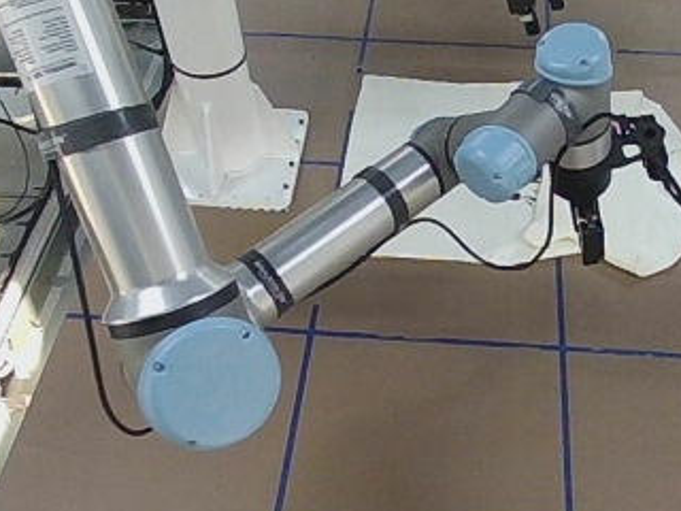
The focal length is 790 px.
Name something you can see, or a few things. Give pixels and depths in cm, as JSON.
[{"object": "cream long-sleeve cat shirt", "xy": [641, 218], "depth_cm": 139.9}]
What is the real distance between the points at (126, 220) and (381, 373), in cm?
62.7
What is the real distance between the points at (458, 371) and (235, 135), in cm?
57.8
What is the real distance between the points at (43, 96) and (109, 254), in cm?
12.5
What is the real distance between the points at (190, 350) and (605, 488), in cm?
67.4
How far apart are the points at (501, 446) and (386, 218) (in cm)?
42.0
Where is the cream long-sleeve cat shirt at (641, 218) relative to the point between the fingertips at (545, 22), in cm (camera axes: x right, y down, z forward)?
19.1, 29.4, 12.6
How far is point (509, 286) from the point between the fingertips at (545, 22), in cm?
42.9
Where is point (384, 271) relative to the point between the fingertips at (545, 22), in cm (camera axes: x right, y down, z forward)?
-26.4, 39.8, 4.8
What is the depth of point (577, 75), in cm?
77.9
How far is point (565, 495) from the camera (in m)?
1.093
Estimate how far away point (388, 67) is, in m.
1.657
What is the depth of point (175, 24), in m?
1.195
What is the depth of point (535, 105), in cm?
78.6
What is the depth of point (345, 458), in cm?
112.4
